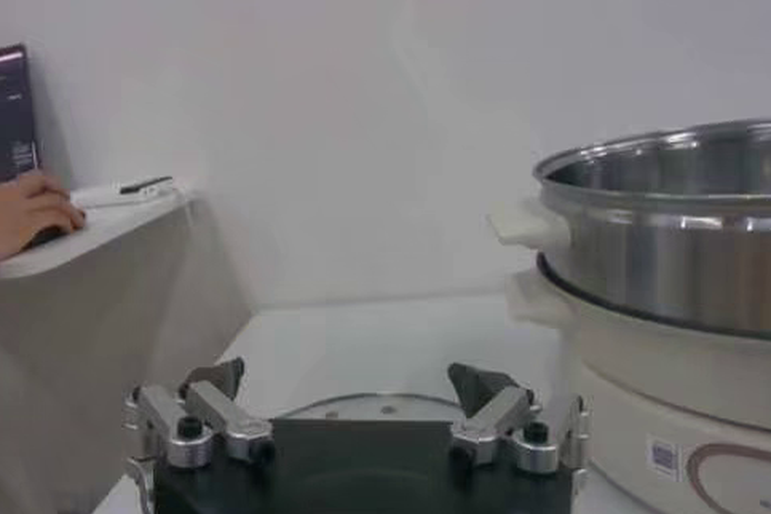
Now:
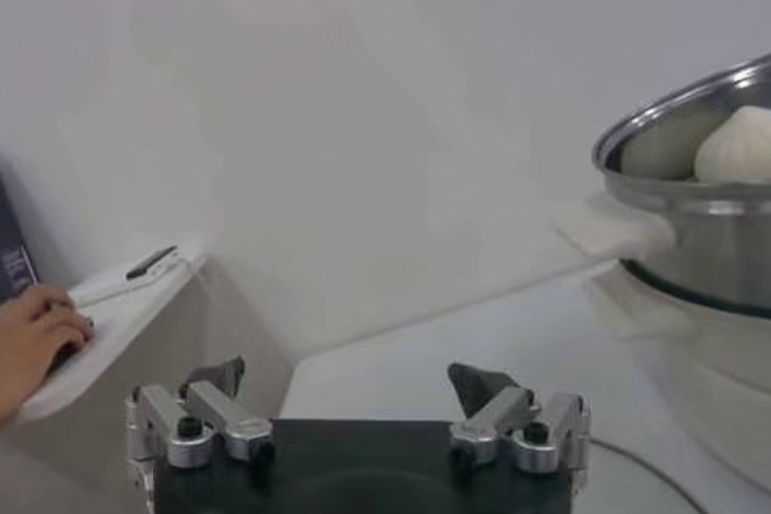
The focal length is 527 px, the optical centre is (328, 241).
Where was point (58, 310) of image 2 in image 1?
[52, 196]
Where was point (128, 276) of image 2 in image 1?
[122, 191]
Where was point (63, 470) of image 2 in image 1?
[19, 360]
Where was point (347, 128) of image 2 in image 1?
[350, 106]
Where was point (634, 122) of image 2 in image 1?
[582, 153]
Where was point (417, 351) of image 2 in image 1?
[363, 322]
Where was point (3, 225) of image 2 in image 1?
[21, 120]
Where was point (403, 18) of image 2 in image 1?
[423, 19]
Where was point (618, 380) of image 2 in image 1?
[523, 376]
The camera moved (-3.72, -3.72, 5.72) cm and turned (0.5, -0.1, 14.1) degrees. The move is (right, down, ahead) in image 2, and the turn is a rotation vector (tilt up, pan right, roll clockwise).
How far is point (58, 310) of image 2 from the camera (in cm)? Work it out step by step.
In image 1: (52, 196)
Lens distortion: small
Without the rotation = (52, 196) rotated by (-0.5, 0.1, -14.1) degrees = (51, 269)
Shift in y = 269 - 310 = -41 px
Pixels from centre = 269 - 241 = 28 px
Depth = (focal length * move down - pixels from centre * move ahead) / shift = (527 * (-3.72) - 28 * 5.72) / (-41) = (-1960.44 - 160.16) / (-41) = -2120.6 / (-41) = 51.7 cm
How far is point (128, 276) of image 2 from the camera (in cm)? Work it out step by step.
In image 1: (122, 191)
Lens distortion: small
Without the rotation = (122, 191) rotated by (-0.5, 0.1, -14.1) degrees = (118, 247)
Shift in y = 247 - 276 = -29 px
Pixels from centre = 247 - 241 = 6 px
Depth = (focal length * move down - pixels from centre * move ahead) / shift = (527 * (-3.72) - 6 * 5.72) / (-29) = (-1960.44 - 34.32) / (-29) = -1994.76 / (-29) = 68.8 cm
